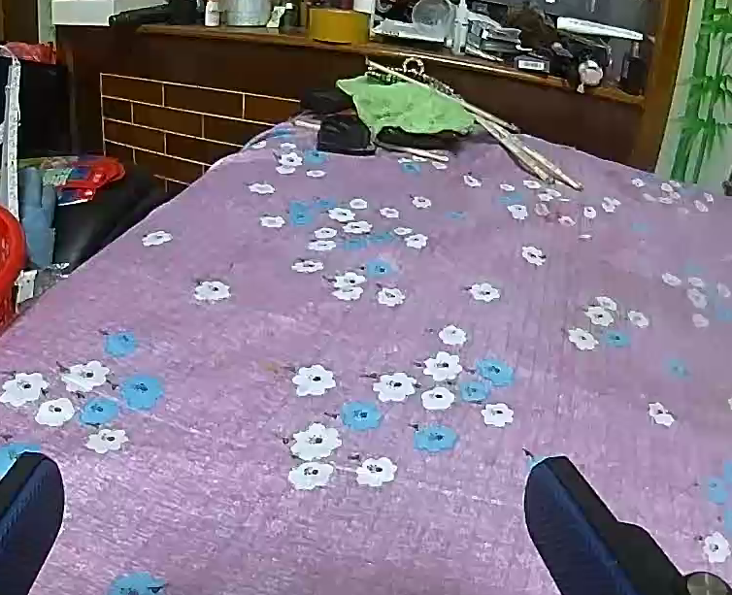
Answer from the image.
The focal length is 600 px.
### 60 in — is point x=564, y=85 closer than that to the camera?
Yes.

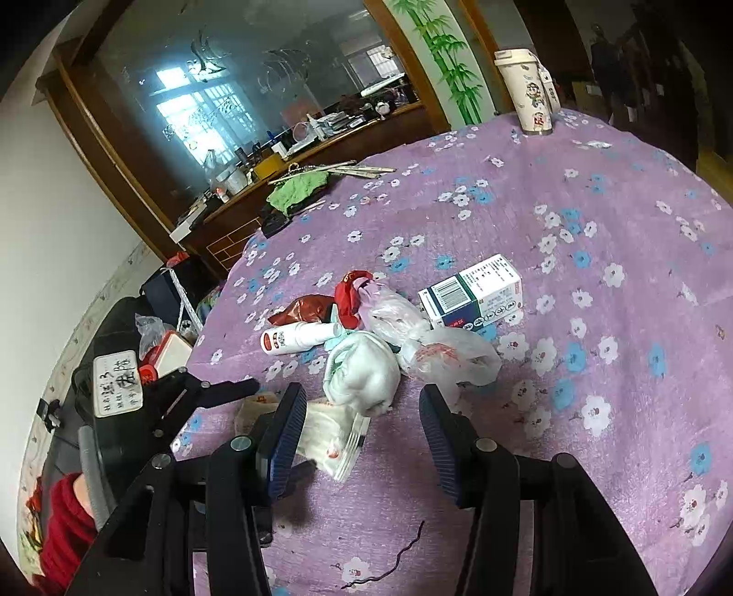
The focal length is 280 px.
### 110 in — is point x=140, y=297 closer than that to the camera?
Yes.

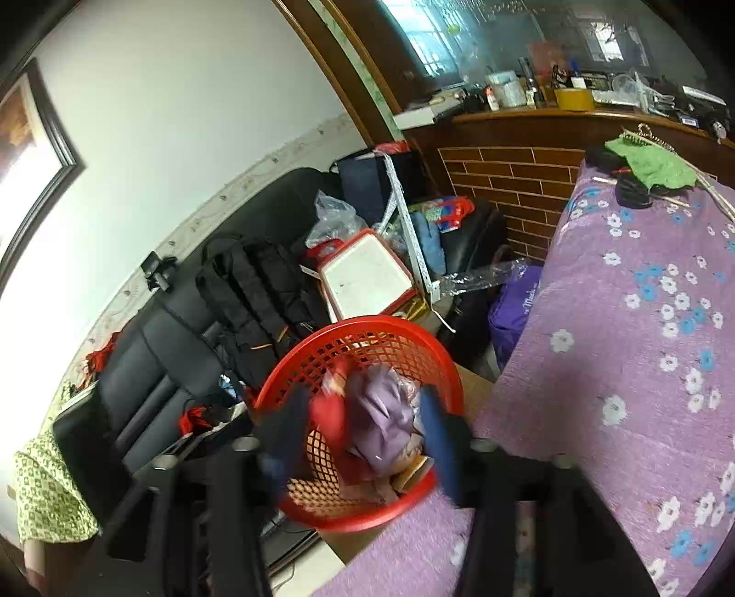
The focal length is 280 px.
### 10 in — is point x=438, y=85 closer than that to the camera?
No.

